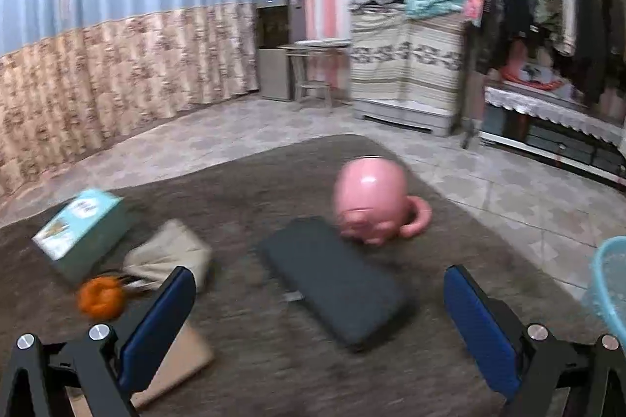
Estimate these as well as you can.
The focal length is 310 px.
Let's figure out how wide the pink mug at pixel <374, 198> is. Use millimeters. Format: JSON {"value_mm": 81}
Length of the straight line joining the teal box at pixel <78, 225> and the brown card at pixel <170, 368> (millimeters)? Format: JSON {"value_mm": 194}
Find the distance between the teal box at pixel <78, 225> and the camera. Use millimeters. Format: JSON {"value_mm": 260}
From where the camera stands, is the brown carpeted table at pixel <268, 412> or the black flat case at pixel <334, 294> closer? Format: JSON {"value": "brown carpeted table"}
